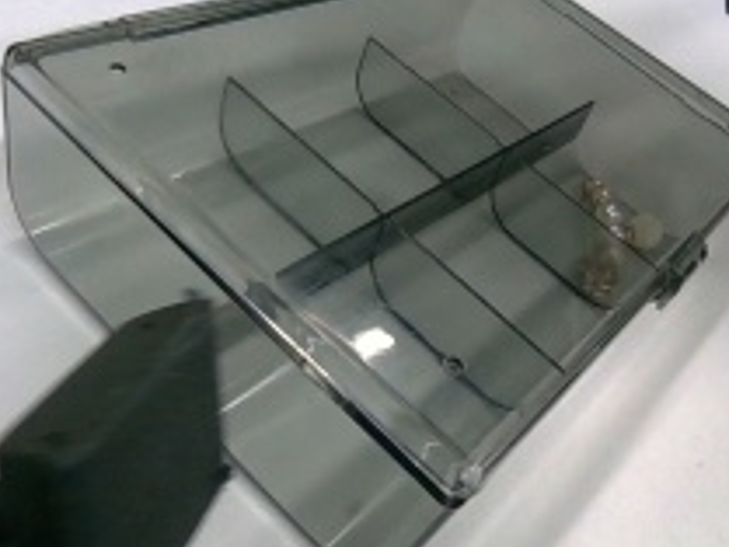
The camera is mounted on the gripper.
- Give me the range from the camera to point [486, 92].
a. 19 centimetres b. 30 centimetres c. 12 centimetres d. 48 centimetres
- b
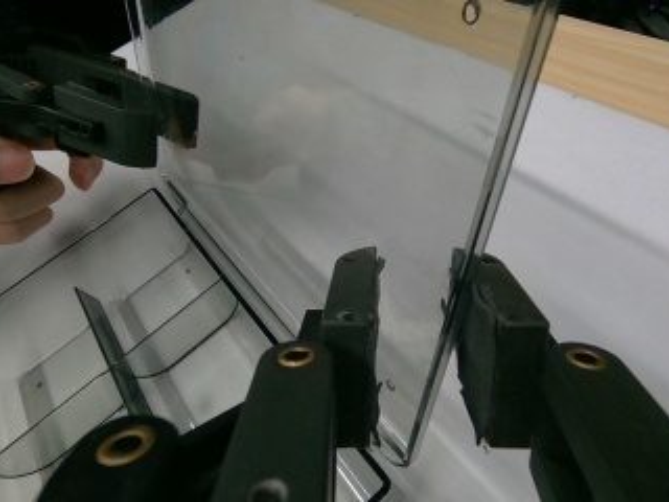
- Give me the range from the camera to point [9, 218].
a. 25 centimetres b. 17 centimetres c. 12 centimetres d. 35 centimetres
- a
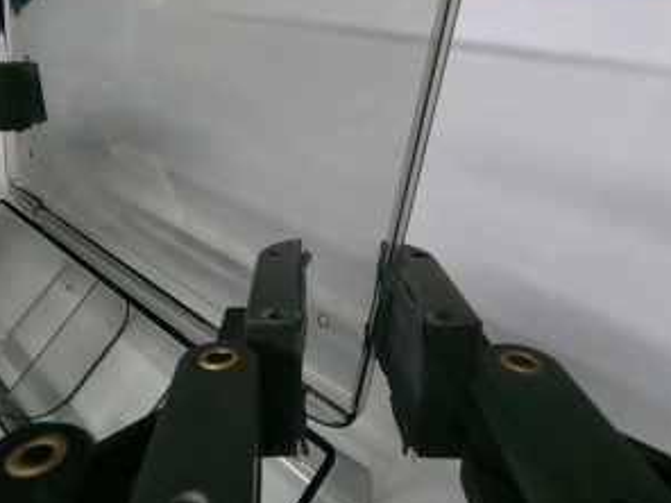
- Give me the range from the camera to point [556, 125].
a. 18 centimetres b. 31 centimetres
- a
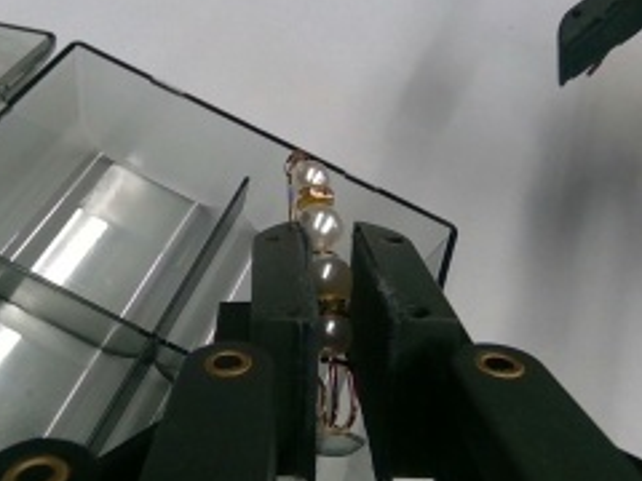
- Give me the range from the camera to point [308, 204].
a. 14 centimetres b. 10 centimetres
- b
